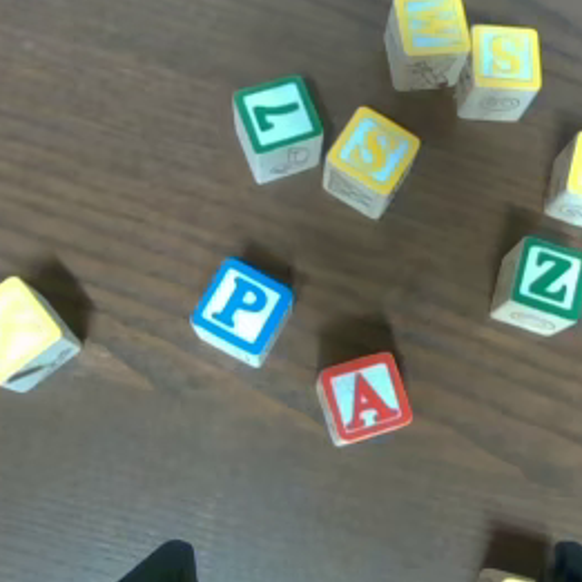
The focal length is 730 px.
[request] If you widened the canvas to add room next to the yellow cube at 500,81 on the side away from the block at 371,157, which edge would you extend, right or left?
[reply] Right
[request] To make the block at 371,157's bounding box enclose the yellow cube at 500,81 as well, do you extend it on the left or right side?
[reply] Right
